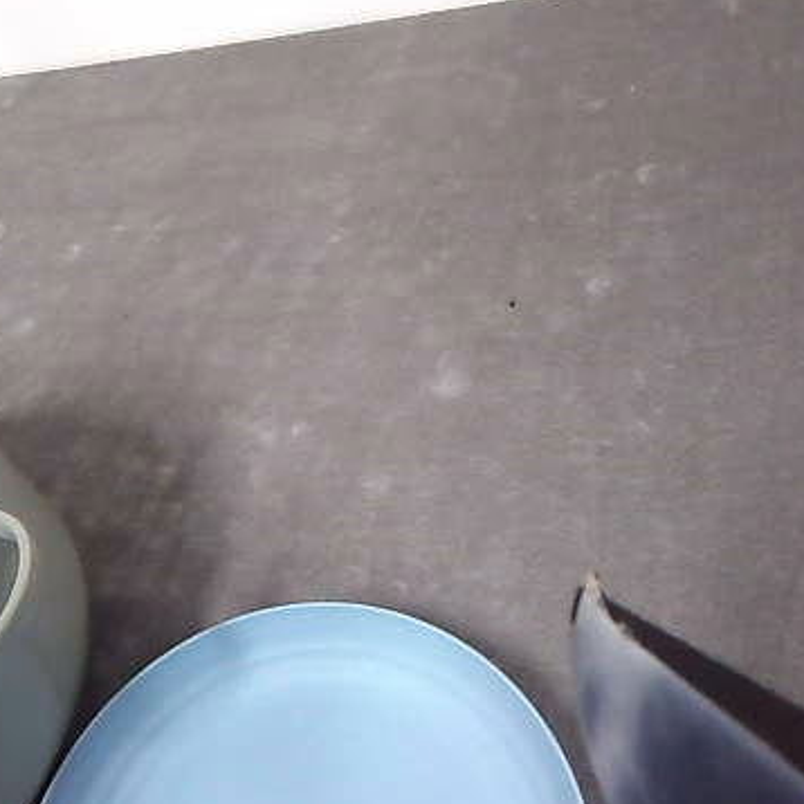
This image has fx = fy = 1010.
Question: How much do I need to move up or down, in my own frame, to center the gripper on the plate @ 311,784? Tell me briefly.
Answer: 7.4 in down in the wrist view.

